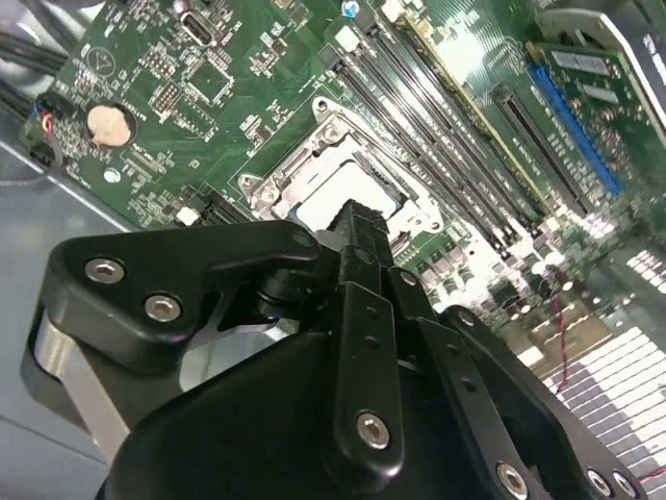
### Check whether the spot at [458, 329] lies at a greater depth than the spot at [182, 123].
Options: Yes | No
No

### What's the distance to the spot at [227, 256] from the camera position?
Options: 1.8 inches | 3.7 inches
3.7 inches

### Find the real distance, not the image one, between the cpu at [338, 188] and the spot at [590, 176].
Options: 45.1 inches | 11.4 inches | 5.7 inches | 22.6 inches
5.7 inches

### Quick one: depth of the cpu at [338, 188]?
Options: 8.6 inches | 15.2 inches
8.6 inches

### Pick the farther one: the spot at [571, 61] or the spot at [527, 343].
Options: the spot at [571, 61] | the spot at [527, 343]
the spot at [527, 343]

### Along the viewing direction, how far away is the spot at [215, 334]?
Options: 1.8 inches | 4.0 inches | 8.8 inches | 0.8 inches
4.0 inches

